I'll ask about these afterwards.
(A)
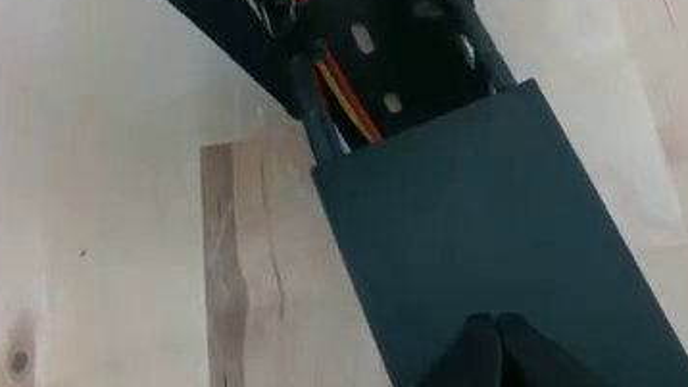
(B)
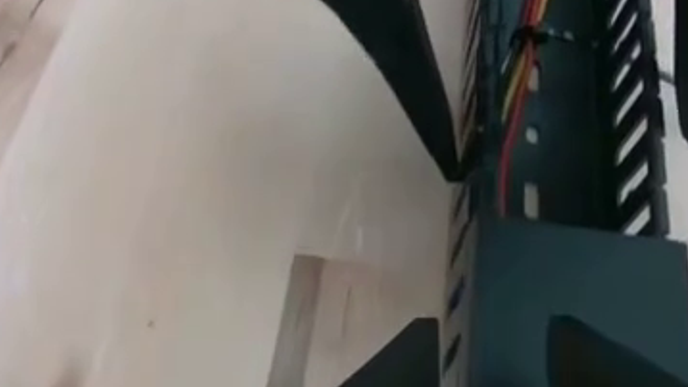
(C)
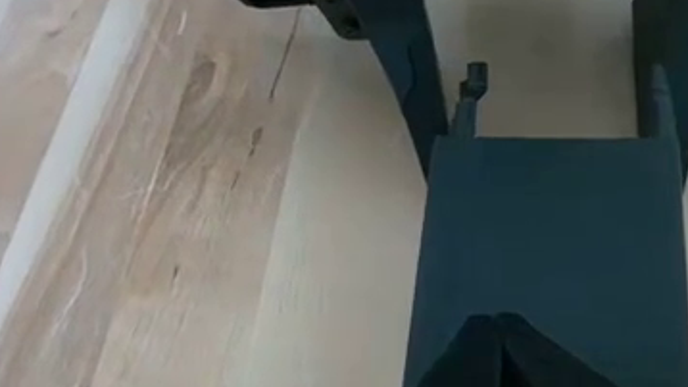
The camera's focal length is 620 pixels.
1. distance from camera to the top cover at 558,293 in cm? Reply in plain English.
Roughly 11.2 cm.
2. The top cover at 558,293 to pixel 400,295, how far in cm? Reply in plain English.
I'd say 6.0 cm.
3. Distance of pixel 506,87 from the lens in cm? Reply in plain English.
It's 19.0 cm away.
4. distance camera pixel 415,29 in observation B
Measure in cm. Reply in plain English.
Roughly 15.2 cm from the viewpoint.
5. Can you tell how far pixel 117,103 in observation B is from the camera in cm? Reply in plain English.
21.2 cm.
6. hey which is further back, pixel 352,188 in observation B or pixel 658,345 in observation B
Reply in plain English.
That would be pixel 352,188 in observation B.
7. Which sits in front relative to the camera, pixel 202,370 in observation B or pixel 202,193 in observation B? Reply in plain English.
Looks like pixel 202,370 in observation B.
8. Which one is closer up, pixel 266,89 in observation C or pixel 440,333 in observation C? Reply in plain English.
Pixel 440,333 in observation C, I think.
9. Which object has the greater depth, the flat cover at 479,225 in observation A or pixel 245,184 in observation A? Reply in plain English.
Looks like pixel 245,184 in observation A.
